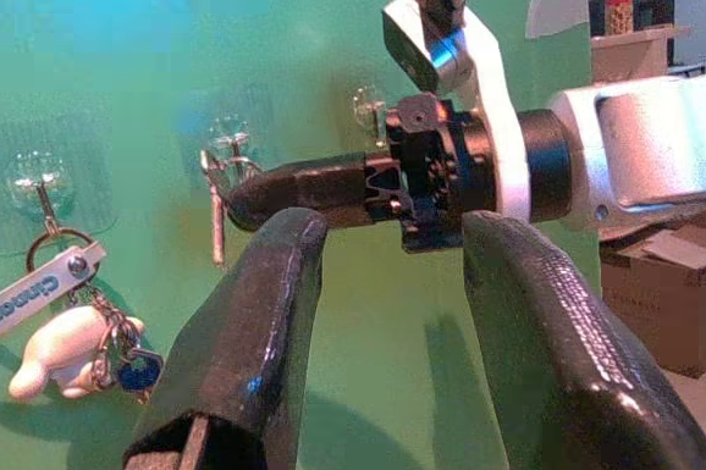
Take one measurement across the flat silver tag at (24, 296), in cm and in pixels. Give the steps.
Actual size ≈ 1.6 cm
Opposite edges: (15, 281), (35, 313)
Size in the image = √((35 - 15)² + (313 - 281)²) = 38 px
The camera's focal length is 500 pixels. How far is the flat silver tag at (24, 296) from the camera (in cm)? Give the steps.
Distance from the camera = focal length × actual size / size in the image = 500 × 1.6 / 38 = 21.1 cm
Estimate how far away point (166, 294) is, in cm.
25.1
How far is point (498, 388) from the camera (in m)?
0.085
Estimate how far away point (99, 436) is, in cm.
23.8
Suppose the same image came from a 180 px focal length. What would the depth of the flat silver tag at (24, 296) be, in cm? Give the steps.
Distance from the camera = focal length × actual size / size in the image = 180 × 1.6 / 38 = 7.6 cm
